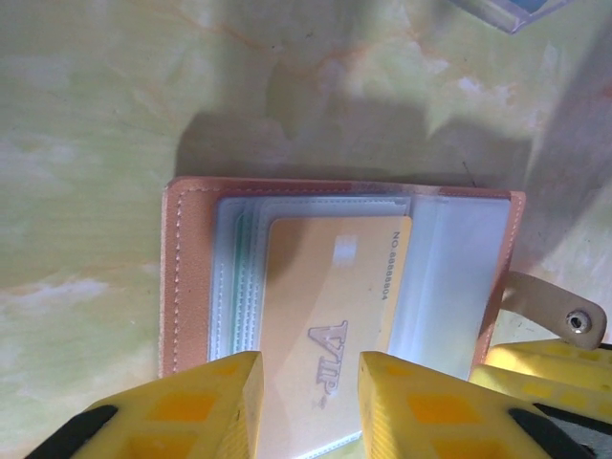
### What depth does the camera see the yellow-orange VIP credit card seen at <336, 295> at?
117 mm.

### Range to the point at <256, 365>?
86 mm.

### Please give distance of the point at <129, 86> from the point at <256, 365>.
70 mm.

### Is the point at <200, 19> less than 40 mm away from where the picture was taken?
No.

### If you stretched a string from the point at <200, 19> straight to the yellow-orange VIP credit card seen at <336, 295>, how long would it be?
84 mm.

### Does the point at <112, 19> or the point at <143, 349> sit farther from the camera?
The point at <143, 349>.

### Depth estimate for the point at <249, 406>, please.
78 mm.

